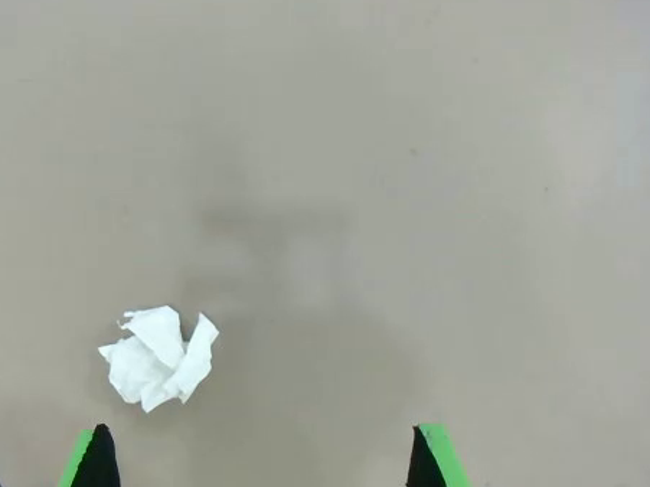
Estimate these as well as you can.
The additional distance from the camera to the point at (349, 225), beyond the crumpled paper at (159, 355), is 44 mm.
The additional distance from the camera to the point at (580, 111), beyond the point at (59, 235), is 44 mm.
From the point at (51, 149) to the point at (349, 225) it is 178 mm.
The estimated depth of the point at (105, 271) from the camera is 274 mm.
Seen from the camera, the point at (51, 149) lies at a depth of 273 mm.
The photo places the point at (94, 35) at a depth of 279 mm.
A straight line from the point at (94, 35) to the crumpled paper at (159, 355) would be 194 mm long.
